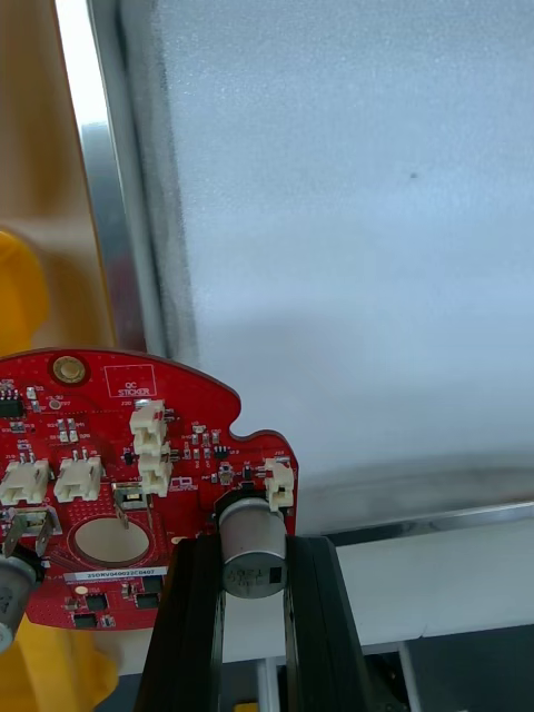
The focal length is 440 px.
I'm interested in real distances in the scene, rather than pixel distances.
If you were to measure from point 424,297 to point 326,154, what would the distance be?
0.078m

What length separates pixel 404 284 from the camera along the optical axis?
196 mm

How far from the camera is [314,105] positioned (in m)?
0.166

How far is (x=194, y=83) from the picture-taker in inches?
6.26

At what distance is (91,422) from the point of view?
10.3 cm

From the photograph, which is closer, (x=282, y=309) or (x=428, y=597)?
(x=282, y=309)

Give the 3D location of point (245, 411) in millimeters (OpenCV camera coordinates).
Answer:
(-5, 32, 210)

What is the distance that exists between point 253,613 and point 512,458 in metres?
0.176

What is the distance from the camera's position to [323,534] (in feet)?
0.686

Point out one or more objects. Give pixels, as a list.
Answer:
- round red circuit board (135, 478)

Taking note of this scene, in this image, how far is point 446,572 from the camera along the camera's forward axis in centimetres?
27.0

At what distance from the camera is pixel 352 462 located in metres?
0.227

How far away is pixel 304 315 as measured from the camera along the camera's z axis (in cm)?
19.6

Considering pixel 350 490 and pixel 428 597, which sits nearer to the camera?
pixel 350 490

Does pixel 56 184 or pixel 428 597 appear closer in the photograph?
pixel 56 184

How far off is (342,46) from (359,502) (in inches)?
8.14

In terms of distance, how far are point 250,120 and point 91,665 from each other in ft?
0.960

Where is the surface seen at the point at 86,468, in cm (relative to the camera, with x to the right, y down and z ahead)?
(-4.1, 3.0, 10.4)
